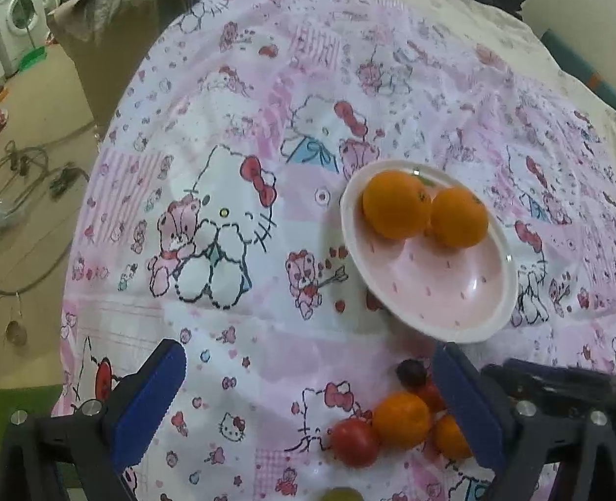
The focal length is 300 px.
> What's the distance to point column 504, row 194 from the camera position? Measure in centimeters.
33.9cm or so.
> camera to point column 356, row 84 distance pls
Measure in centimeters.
Roughly 38.6cm.
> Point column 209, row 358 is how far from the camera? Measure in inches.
Roughly 7.0in from the viewpoint.
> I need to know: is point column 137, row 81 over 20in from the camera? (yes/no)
no
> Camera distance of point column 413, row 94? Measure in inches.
Depth: 14.9in.
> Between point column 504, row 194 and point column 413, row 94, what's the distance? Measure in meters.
The distance is about 0.190m.
